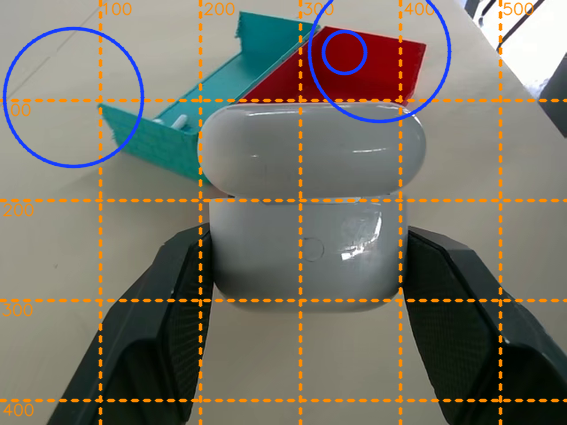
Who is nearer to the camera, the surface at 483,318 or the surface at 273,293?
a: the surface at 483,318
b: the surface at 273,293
a
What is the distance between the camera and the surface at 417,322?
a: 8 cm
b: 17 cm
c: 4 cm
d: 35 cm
a
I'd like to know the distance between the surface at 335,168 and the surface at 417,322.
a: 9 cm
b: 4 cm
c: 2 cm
b
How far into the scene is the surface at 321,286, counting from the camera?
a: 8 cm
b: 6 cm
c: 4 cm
a
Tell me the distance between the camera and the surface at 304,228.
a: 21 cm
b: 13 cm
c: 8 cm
c
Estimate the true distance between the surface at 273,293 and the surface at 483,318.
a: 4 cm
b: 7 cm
a
